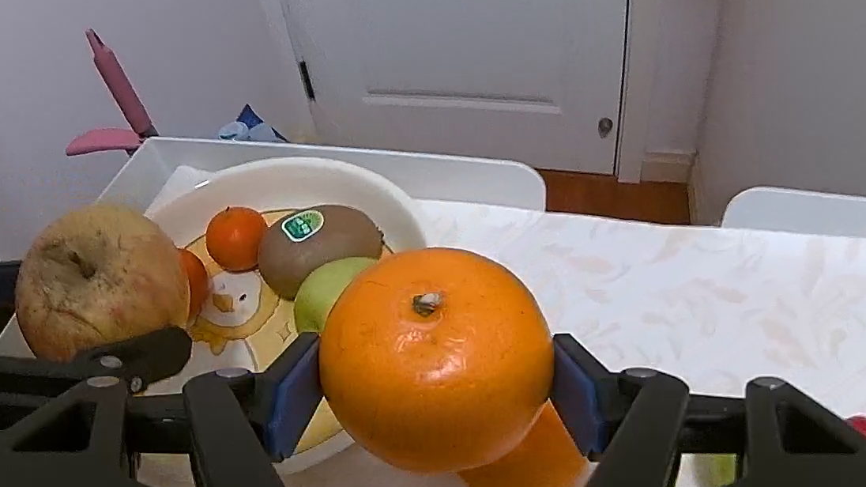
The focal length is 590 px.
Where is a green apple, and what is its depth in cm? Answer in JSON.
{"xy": [311, 298], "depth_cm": 25.0}
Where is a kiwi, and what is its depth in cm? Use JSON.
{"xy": [311, 237], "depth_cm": 29.0}
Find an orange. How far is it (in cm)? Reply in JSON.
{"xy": [434, 348], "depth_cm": 11.4}
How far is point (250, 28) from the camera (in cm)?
128.5
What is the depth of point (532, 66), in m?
1.267
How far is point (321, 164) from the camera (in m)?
0.342
